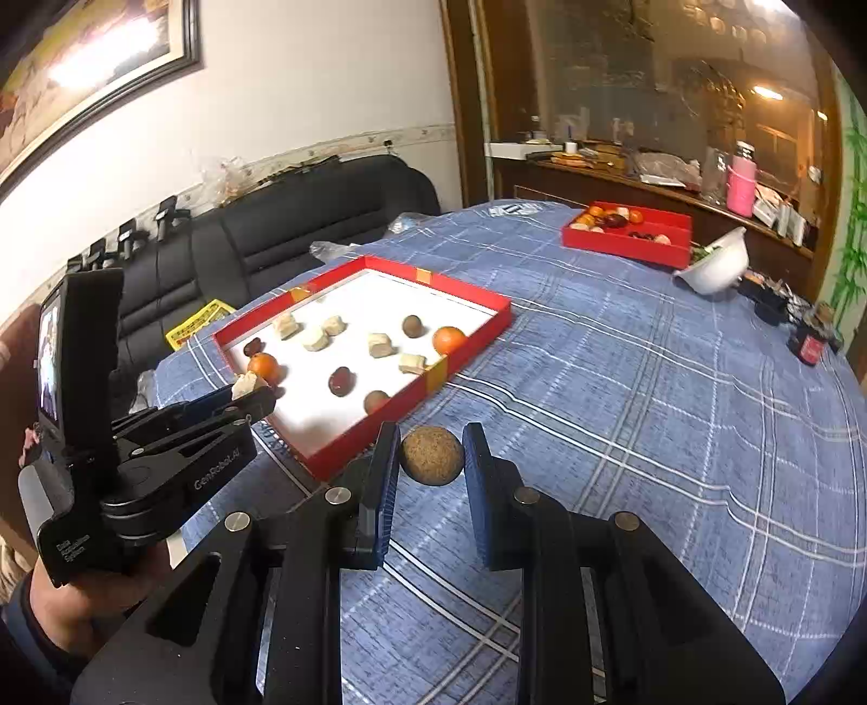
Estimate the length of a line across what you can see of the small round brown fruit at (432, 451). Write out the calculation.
True size ≈ 2.0 cm
Edge pixels: (432, 425), (432, 486)
Apparent size = 486 - 425 = 61 px
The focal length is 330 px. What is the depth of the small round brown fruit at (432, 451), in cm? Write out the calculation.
Distance from the camera = focal length × true size / apparent size = 330 × 2.0 / 61 = 10.8 cm
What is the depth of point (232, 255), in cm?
103.6
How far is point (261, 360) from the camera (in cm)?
29.6
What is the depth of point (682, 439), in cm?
20.7
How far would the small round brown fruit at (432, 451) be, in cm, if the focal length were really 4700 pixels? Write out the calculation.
Distance from the camera = focal length × true size / apparent size = 4700 × 2.0 / 61 = 154.1 cm
